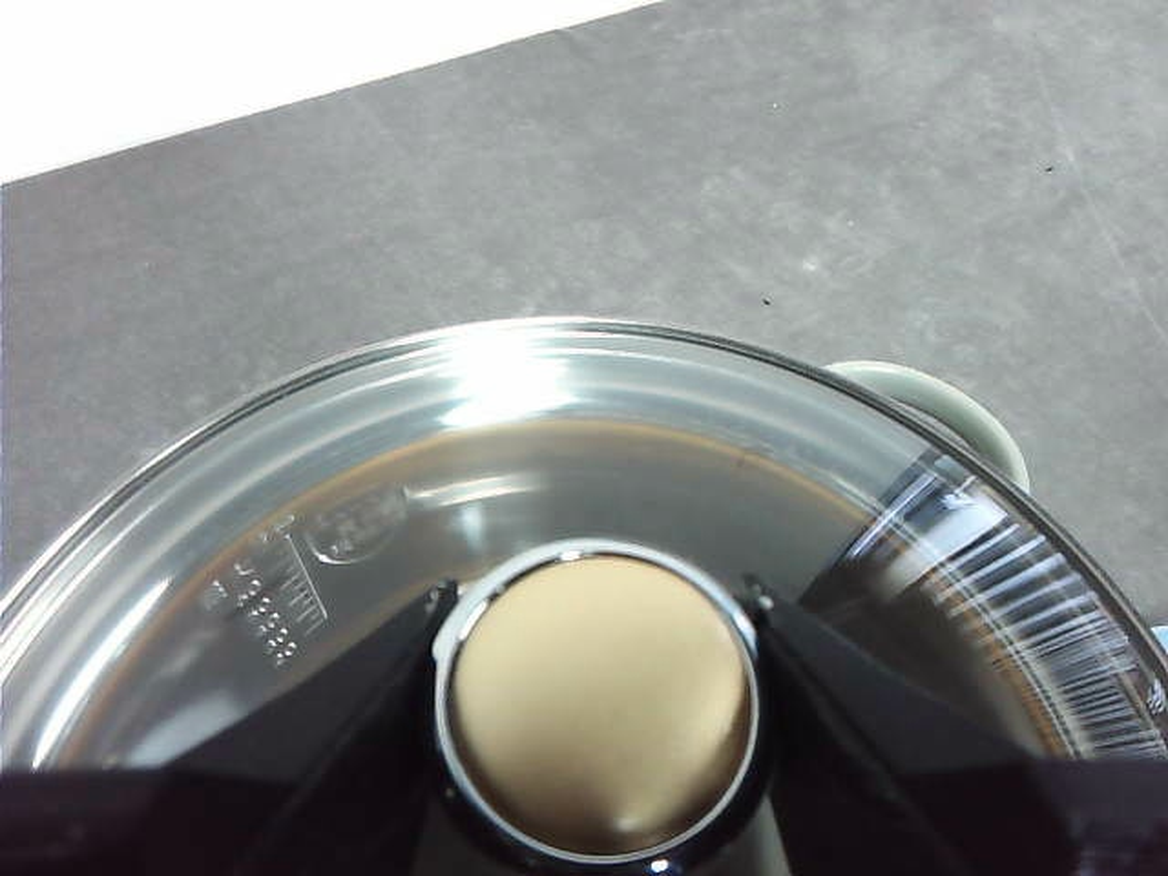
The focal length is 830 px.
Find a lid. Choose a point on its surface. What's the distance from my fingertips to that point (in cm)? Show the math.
Where the fingertips would meet: at (596, 606), depth ≈ 13.3 cm
Lid: at (420, 460), depth ≈ 17.8 cm
Ahead = object depth - fingertip depth = 17.8 - 13.3 = 4.5 cm
Right of the fingertips ≈ -3.8 cm
Down from the fingertips ≈ -2.2 cm
Distance = sqrt(ahead^2 + right^2 + down^2) = sqrt(4.5^2 + (-3.8)^2 + (-2.2)^2) = 6.3 cm
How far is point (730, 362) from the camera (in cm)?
18.4
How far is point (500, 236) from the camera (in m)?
0.457
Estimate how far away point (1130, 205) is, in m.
0.493
